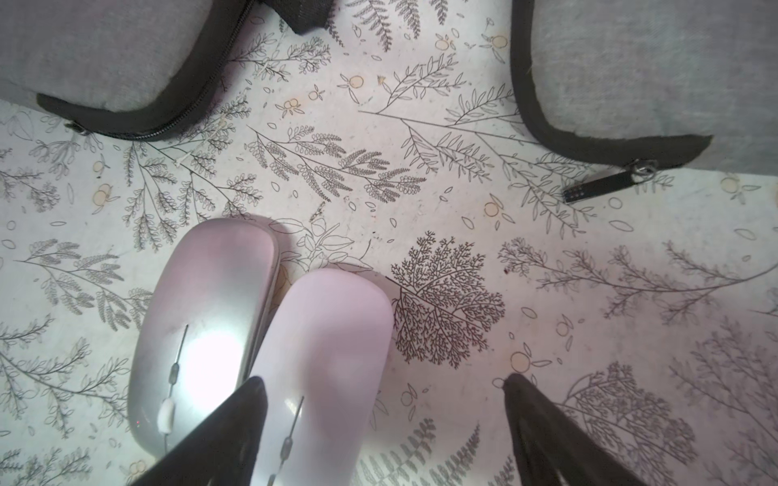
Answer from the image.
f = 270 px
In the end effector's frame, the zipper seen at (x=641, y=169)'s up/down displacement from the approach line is 59 millimeters up.
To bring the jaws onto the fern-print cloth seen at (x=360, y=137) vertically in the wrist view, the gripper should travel 67 millimeters up.
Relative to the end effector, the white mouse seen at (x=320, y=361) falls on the left.
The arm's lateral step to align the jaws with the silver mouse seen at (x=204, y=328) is 87 millimeters left.
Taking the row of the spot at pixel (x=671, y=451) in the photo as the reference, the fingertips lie above it.
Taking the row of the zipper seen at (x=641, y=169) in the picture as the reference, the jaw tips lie below it.
